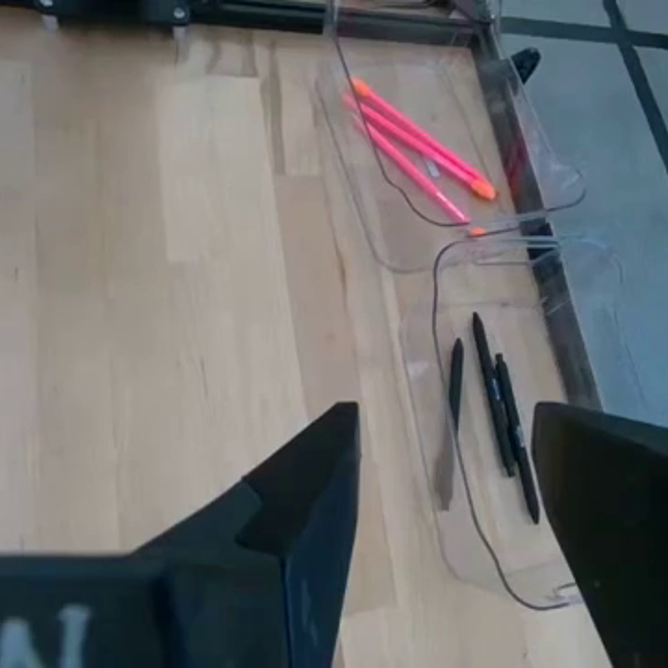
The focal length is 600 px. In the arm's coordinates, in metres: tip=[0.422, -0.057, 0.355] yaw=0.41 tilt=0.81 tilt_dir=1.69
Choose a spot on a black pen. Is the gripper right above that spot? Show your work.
Black pen: at (503, 372)
Going straight down, the gripper lands at: (255, 549)
Gap right in the picture ≈ 0.206 m
Gap up in the picture ≈ 0.156 m
Picture right, in the arm's axes = (cos(yaw), sin(yaw)) = (cos(0.41), sin(0.41)) = (0.917, 0.399)
Picture up, in the arm's axes = (-sin(yaw), cos(yaw)) = (-0.399, 0.917)
Move = gap right × picture right + gap up × picture up = 0.206 × (0.917, 0.399) + 0.156 × (-0.399, 0.917) = (0.127, 0.225) m
Goal = tip + move = (0.422, -0.057) + (0.127, 0.225) = (0.549, 0.168) m
Length of the move = √(0.127² + 0.225²) = 0.258 m
Lined up (within 0.02 m)? 0.258 ≥ 0.02, so no
